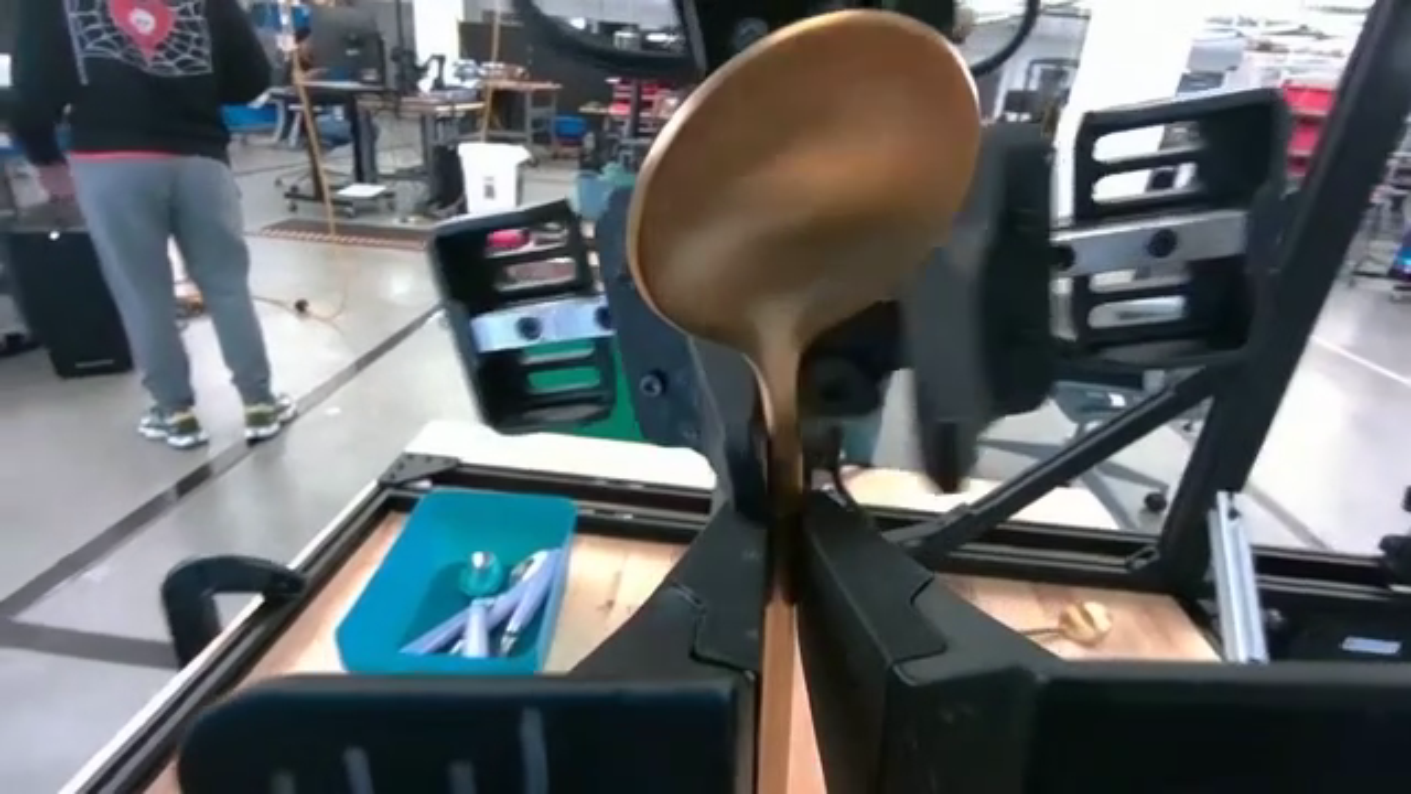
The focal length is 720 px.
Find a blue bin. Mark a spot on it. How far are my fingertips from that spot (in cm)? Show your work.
Where the fingertips would meet: at (776, 527), depth ≈ 11.0 cm
Blue bin: at (464, 521), depth ≈ 60.7 cm
Forward = object depth - fingertip depth = 60.7 - 11.0 = 49.7 cm
Right of the fingertips ≈ -22.0 cm
Down from the fingertips ≈ 8.2 cm
Straight-line distance = √(forward² + right² + down²) = √(49.7² + (-22.0)² + 8.2²) = 55.0 cm
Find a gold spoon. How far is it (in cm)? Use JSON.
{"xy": [805, 175], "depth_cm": 8.5}
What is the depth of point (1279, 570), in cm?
66.7
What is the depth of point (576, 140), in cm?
516.2
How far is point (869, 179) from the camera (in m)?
0.085
